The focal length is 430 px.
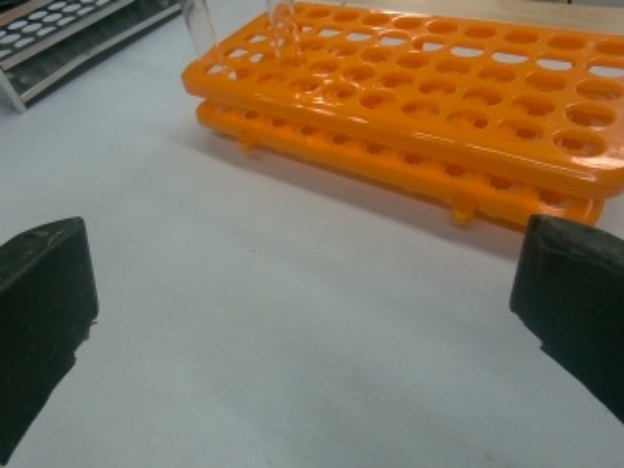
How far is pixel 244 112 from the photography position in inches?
10.76

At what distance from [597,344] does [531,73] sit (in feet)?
0.630

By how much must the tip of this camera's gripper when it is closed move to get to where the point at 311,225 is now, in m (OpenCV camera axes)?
(0.001, -0.011, 0.121)

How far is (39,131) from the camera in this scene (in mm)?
326

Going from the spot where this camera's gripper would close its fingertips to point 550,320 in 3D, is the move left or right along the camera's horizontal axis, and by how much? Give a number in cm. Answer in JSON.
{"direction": "right", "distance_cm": 4.5}

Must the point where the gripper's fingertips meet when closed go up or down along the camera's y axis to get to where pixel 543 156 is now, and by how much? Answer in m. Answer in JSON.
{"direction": "up", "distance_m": 0.038}

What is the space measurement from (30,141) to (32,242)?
313 millimetres

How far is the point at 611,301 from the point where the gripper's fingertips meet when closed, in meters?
0.064

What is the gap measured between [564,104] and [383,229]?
0.326ft

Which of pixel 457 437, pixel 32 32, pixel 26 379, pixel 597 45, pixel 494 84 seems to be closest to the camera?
pixel 26 379

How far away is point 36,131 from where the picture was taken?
32.7cm

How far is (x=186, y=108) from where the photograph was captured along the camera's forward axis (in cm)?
32.9

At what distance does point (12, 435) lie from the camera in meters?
0.059

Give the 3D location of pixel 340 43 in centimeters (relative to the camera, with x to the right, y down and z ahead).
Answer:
(1.7, -11.9, 26.7)

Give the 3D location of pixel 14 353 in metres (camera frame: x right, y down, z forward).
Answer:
(-0.045, 0.018, 0.060)

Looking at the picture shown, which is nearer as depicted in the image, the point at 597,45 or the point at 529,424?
the point at 529,424

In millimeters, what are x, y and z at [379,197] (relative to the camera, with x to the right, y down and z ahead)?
(37, -20, 244)

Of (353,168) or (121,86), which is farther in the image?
(121,86)

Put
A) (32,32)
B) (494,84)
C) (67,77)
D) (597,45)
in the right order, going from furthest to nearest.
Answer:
(67,77) > (32,32) > (597,45) > (494,84)

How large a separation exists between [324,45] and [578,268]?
0.237 meters

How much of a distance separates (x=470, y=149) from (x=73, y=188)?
24.4cm

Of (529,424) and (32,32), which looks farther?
(32,32)

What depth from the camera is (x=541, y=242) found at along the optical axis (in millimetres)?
80

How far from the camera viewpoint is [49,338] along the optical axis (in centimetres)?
6.8

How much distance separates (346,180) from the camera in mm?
256

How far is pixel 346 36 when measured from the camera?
275 millimetres

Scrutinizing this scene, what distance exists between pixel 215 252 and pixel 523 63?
190 mm
